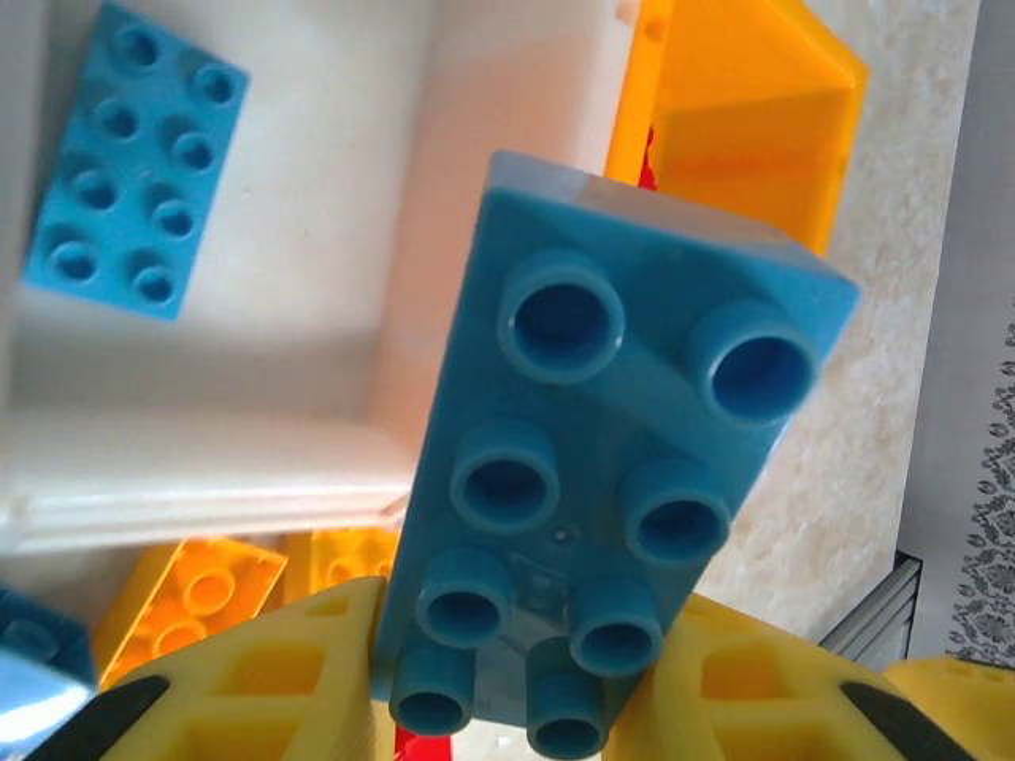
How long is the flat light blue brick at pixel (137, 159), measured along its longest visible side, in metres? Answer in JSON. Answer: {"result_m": 0.061}
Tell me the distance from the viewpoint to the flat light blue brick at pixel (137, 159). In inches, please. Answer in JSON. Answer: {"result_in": 5.4}
